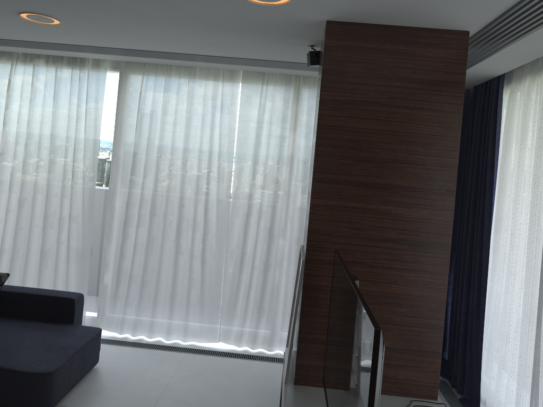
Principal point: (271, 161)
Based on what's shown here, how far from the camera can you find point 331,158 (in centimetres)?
262

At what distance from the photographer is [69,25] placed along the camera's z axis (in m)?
3.23

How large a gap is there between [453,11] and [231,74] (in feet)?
7.82

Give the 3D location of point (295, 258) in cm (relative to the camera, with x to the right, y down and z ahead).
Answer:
(22, 89, 427)

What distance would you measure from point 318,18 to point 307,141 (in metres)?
1.75

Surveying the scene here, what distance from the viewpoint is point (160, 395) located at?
132 inches

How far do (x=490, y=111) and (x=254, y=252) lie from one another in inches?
91.8

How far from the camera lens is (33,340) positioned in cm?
333

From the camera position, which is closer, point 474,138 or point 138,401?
point 138,401

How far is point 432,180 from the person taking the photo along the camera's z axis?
2591mm

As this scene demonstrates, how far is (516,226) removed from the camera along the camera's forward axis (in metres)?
3.29

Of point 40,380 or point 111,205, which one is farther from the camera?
point 111,205

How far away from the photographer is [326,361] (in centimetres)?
242

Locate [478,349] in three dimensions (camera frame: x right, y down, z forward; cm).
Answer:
(160, 145, 362)

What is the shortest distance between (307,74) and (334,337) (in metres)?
2.59

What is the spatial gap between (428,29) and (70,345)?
3.17m

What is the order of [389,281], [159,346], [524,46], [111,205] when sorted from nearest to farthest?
1. [389,281]
2. [524,46]
3. [159,346]
4. [111,205]

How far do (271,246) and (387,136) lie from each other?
2016 mm

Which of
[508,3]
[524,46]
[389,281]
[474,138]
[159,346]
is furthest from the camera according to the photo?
[159,346]

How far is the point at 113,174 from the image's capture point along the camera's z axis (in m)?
4.51

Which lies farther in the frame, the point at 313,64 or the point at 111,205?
the point at 111,205

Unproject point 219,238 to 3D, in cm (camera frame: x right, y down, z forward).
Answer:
(-48, 71, 433)

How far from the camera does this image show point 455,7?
226 centimetres
